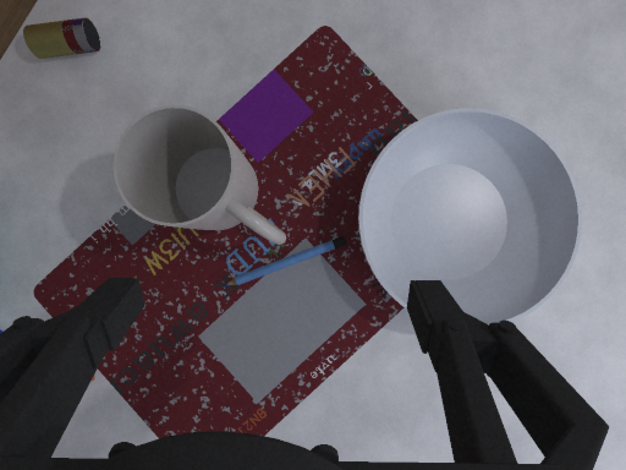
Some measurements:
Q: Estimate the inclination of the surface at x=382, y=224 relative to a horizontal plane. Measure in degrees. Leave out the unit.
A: 34
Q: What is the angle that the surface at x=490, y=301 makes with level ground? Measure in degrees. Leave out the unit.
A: 53
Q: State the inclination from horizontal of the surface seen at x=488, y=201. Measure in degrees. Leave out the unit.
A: 0
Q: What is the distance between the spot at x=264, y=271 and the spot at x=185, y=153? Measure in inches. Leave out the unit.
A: 5
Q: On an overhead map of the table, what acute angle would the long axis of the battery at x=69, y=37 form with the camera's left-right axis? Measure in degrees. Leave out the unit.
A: 7
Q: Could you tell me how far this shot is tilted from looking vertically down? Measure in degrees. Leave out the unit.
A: 2
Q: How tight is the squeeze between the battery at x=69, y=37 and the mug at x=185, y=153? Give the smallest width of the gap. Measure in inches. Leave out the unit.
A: 5
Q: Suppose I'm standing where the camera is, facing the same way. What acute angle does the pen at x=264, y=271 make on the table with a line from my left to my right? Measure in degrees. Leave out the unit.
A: 21
